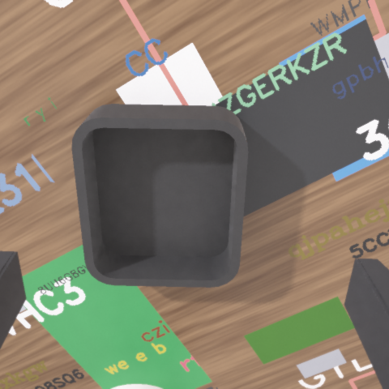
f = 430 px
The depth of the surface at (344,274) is 29.4 centimeters.
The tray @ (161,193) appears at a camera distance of 26.6 centimeters.
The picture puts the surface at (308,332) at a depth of 31.7 centimeters.
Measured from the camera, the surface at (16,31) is 22.8 centimeters away.
